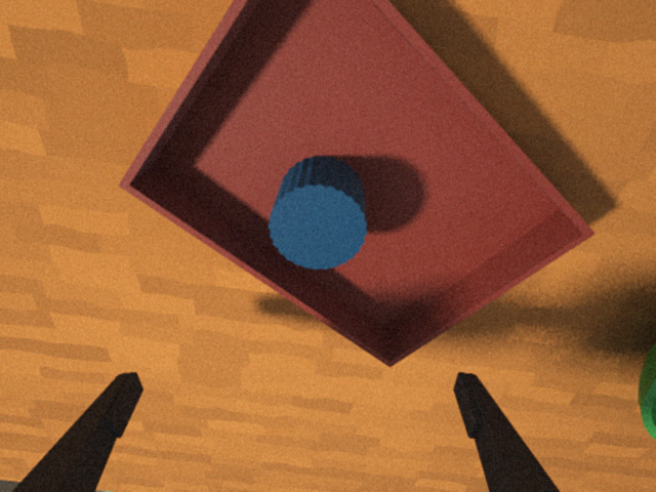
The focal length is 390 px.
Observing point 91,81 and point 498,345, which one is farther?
point 498,345

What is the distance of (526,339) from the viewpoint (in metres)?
0.151

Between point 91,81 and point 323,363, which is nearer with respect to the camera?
point 91,81

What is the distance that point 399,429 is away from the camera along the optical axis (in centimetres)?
18.7

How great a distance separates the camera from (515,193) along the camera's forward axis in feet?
0.374

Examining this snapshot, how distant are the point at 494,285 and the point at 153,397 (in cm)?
15.9

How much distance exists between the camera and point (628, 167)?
111 millimetres

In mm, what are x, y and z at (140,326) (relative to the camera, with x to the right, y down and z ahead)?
(-76, 33, 156)

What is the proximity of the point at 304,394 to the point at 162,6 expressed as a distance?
15.3cm

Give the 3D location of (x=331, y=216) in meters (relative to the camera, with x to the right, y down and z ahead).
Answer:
(0.001, -0.007, 0.098)

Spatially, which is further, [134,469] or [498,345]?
[134,469]

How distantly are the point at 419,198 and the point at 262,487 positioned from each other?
200 mm

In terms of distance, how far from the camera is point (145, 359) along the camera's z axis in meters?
0.167

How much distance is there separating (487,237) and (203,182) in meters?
0.090

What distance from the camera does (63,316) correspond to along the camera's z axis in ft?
0.507

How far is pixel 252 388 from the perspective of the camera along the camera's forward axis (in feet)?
0.573

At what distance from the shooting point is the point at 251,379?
0.561 ft
